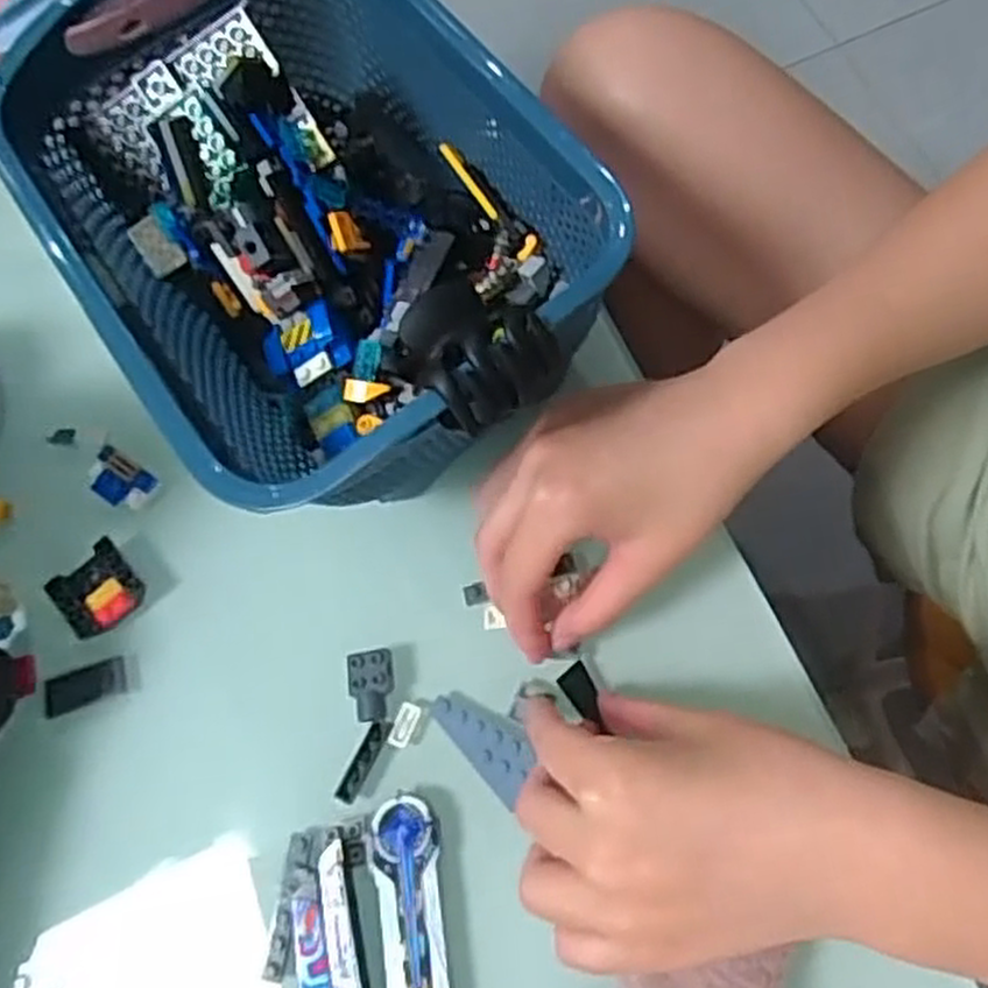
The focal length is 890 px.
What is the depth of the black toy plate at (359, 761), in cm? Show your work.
Endpoints: (385, 716), (344, 805)
True size ≈ 3.8 cm
Size in the image = √((385 - 344)² + (805 - 716)²) = 98 px
Distance from the camera = focal length · true size / size in the image = 890 · 3.8 / 98 = 34.5 cm
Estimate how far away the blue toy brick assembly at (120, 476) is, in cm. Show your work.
Endpoints: (95, 456), (154, 496)
True size ≈ 3.2 cm
Size in the image = √((154 - 95)² + (496 - 456)²) = 71 px
Distance from the camera = focal length · true size / size in the image = 890 · 3.2 / 71 = 40.1 cm
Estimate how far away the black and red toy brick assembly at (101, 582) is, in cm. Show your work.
Endpoints: (62, 618), (132, 566)
True size ≈ 3.7 cm
Size in the image = √((132 - 62)² + (618 - 566)²) = 87 px
Distance from the camera = focal length · true size / size in the image = 890 · 3.7 / 87 = 37.9 cm
